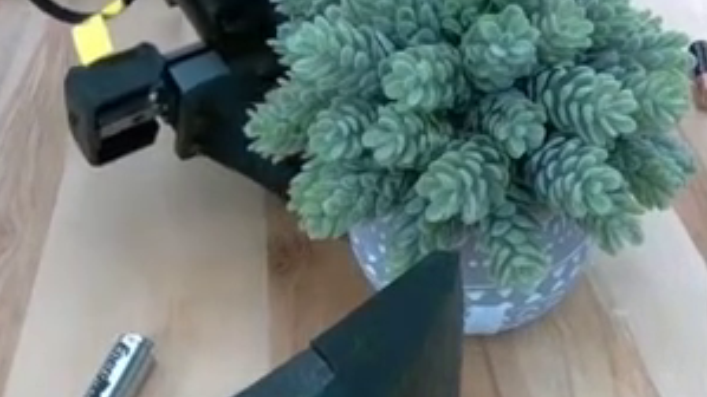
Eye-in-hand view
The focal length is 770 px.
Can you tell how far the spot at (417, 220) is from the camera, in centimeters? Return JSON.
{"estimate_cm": 22.0}
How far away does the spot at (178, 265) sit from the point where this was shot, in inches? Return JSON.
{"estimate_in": 12.9}
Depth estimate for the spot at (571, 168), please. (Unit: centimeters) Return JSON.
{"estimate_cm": 20.0}
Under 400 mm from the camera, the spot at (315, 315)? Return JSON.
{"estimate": true}
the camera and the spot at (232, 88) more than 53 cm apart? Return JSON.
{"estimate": false}
